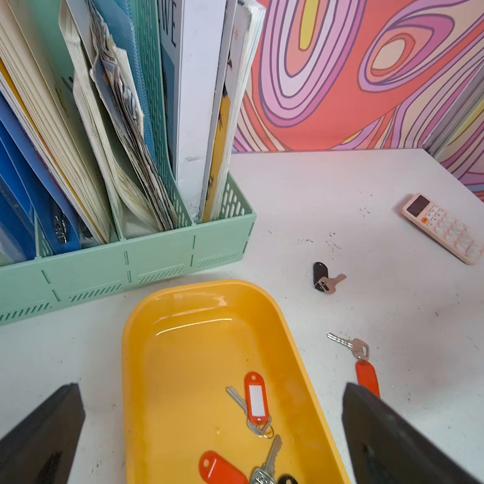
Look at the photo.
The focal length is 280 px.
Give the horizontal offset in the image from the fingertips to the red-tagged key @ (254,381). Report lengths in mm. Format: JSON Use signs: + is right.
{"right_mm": 49}
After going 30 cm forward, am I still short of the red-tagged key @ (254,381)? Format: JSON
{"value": false}
